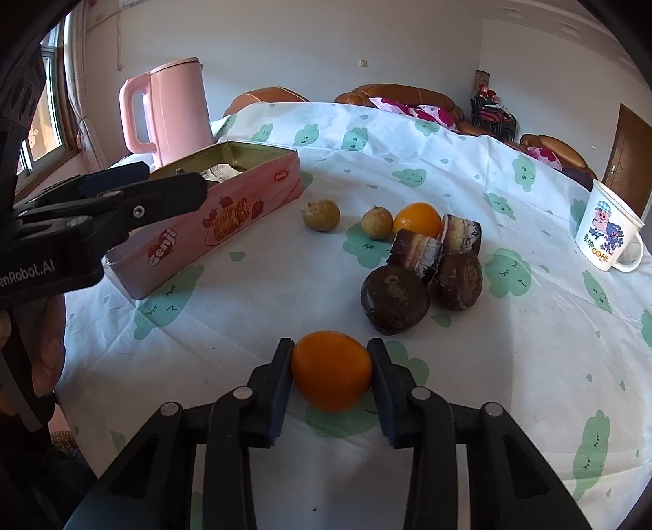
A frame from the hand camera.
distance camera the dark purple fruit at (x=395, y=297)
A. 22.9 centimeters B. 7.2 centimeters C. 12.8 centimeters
C. 12.8 centimeters
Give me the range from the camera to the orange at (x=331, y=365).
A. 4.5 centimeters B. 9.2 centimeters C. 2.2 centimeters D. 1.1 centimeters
B. 9.2 centimeters
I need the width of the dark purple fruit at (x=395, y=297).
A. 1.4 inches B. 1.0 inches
A. 1.4 inches
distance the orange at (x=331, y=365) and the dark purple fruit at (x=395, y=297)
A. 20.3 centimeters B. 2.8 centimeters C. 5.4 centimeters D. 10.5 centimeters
C. 5.4 centimeters
